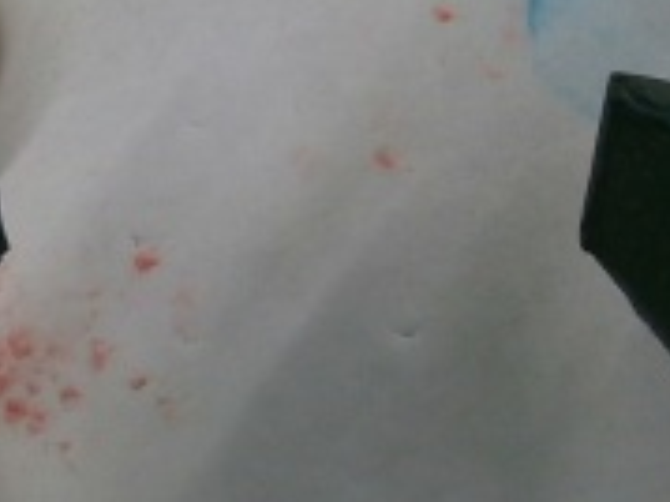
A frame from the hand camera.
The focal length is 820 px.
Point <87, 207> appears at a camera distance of 15.0 cm.
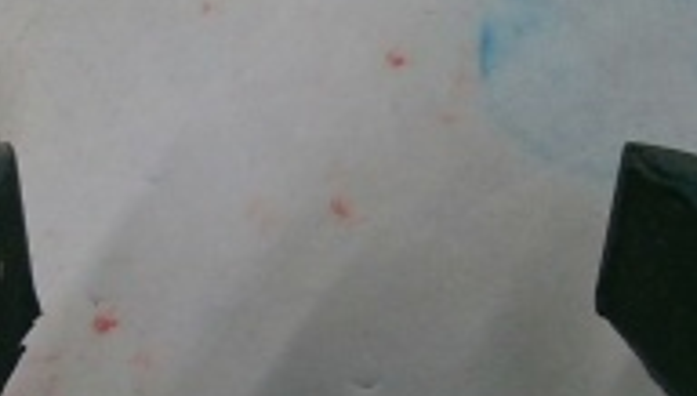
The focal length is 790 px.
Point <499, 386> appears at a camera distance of 11.7 cm.
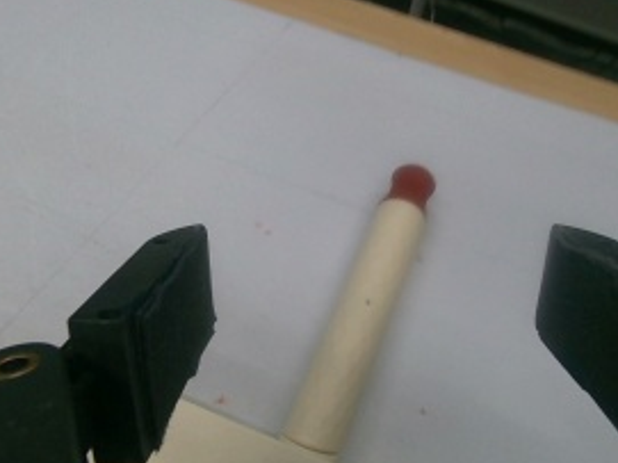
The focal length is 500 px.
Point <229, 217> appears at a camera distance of 23.0 cm.
